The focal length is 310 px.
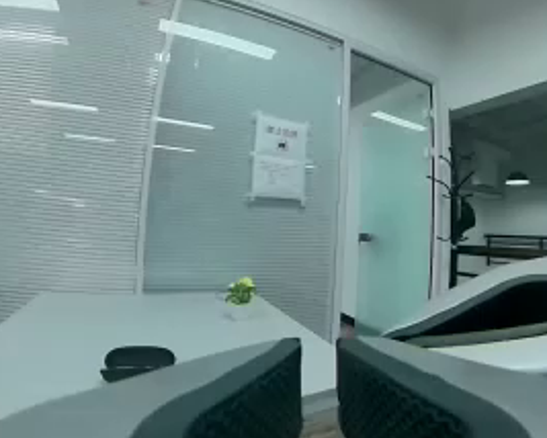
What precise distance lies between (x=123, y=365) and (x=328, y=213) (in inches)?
53.65

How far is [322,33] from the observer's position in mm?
1733

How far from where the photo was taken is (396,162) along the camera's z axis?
7.377ft

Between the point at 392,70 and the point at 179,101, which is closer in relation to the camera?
the point at 179,101

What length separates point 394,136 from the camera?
223.8cm

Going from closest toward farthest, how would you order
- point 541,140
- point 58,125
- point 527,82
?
point 58,125, point 527,82, point 541,140

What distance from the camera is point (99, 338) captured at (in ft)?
2.751

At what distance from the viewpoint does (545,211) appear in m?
2.601

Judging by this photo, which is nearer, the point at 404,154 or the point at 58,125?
the point at 58,125

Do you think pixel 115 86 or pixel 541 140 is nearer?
pixel 115 86

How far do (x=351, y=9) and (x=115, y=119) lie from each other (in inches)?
66.70

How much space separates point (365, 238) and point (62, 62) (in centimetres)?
230.9

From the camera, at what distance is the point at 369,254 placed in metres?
2.420

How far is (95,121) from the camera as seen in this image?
131.6 cm

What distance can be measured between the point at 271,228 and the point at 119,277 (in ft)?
2.569

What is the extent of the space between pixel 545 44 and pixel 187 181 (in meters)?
2.488

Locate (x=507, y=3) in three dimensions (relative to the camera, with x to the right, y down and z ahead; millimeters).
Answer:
(1794, -1691, 1667)

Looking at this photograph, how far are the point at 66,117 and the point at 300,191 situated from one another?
4.021 feet

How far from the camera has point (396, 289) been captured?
2261 mm

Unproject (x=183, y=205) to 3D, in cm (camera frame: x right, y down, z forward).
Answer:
(-43.6, -6.1, 148.6)

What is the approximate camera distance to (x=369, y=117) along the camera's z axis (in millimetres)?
2216

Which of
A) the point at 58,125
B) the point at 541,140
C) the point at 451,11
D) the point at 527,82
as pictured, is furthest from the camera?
the point at 541,140

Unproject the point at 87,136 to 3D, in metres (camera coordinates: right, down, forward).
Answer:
(-0.862, -0.364, 1.306)
